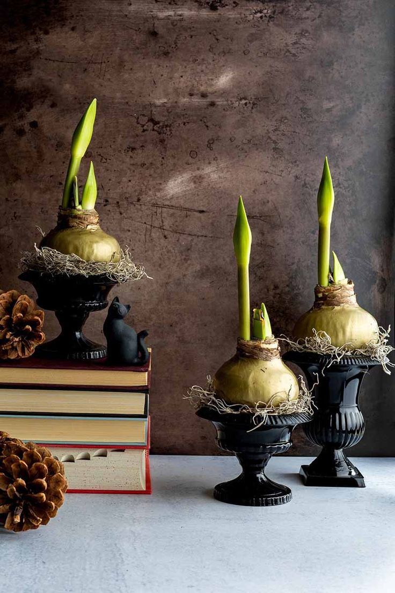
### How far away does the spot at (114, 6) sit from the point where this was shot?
51.4in

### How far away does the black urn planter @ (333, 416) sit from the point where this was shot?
47.5in

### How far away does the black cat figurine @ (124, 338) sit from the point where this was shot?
46.1in

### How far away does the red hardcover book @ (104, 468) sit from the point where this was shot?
46.0in

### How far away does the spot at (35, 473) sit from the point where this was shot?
41.0in

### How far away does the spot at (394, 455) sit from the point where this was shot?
53.1in

